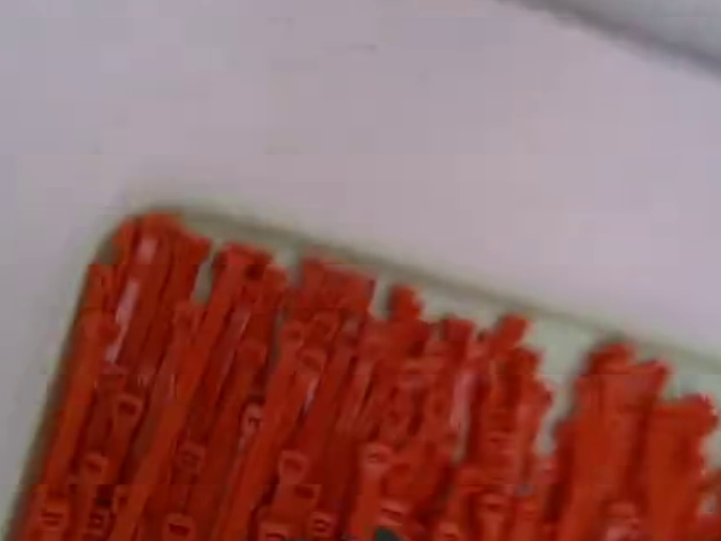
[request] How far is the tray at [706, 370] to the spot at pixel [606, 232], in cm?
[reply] 6.6 centimeters
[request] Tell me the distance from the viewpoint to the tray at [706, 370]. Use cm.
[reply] 26.4 centimeters
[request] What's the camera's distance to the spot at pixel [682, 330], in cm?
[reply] 27.2 centimeters
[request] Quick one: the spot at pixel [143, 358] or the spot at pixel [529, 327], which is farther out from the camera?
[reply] the spot at pixel [529, 327]
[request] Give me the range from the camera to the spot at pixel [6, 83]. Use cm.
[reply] 22.7 centimeters
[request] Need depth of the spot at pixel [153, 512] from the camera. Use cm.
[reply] 19.8 centimeters
